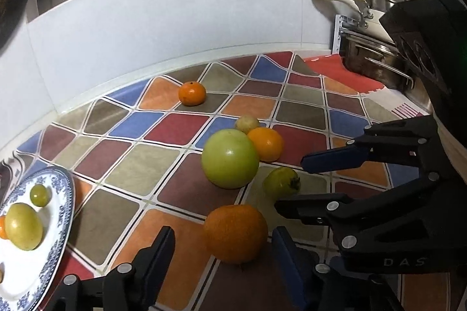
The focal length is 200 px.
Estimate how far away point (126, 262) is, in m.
0.131
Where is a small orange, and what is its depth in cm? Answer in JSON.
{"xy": [267, 140], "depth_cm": 17.6}
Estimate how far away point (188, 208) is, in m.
0.163
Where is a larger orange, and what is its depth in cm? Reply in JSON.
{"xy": [235, 230], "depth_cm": 11.1}
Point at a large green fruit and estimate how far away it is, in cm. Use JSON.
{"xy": [229, 156], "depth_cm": 15.1}
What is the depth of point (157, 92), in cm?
30.8
